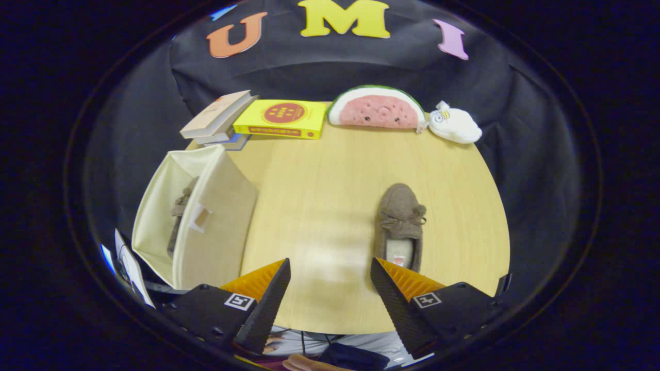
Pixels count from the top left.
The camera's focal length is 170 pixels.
> What's the straight distance from the wooden table @ 330,180 over to the surface at 421,206?
0.203 meters or so.
> What's the straight distance from the yellow book @ 282,118 over to the watermelon plush @ 378,108?
0.274 meters or so.
> What's the straight distance from the surface at 388,185 over to the white plush @ 456,126?
0.353 meters or so.
